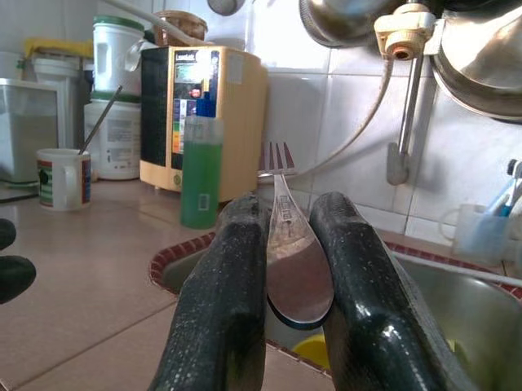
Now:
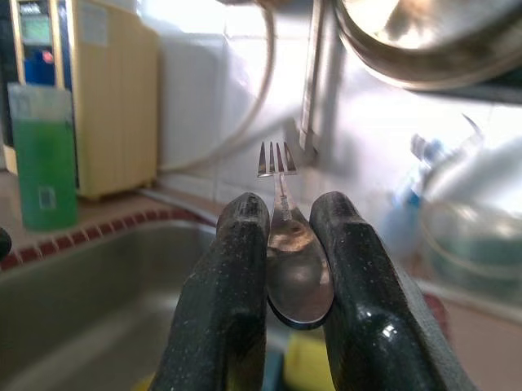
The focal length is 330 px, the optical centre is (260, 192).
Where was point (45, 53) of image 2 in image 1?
[193, 90]
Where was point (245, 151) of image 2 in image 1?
[341, 169]
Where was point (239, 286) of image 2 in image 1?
on the gripper
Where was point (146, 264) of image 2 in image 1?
hidden
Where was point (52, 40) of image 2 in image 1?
[202, 80]
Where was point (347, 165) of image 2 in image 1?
[435, 181]
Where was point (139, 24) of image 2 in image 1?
[259, 64]
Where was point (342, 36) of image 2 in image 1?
[435, 73]
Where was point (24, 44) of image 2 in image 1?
[175, 82]
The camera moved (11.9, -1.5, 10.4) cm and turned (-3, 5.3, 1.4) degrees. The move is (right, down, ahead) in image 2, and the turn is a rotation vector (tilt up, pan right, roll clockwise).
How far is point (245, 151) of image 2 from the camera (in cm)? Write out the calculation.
Same point in image 1: (341, 169)
Lens distortion: small
Corrected for the turn = (341, 169) rotated by (3, -5.3, -1.4) degrees = (309, 151)
Parallax in x = 309 - 245 = 64 px
Pixels from centre = 309 - 260 = 49 px
Depth = (focal length * move right - pixels from centre * move ahead) / parallax = (330 * 11.9 - 49 * 10.4) / 64 = (3927 - 509.6) / 64 = 3417.4 / 64 = 53.4 cm
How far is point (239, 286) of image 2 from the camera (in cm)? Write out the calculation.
Same point in image 1: it moves with the camera, so can't triangulate
Depth ≈ 6.0 cm
